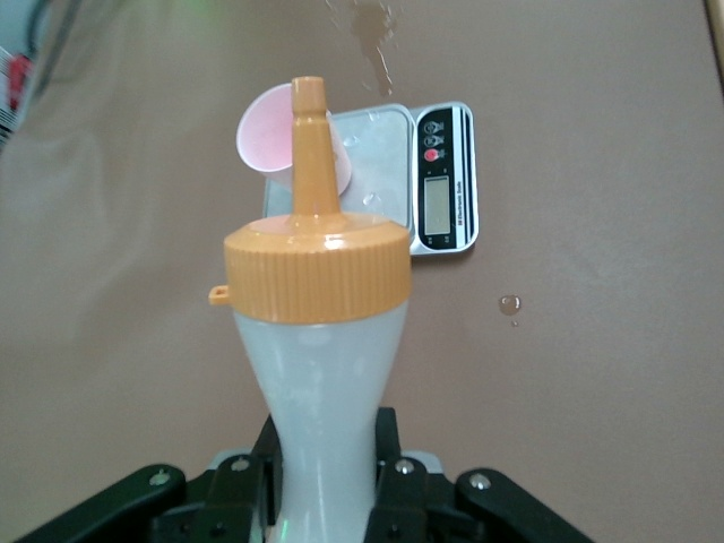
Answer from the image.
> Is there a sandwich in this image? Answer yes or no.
no
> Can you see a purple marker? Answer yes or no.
no
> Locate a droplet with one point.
(509,304)
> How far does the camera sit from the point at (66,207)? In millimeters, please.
573 millimetres
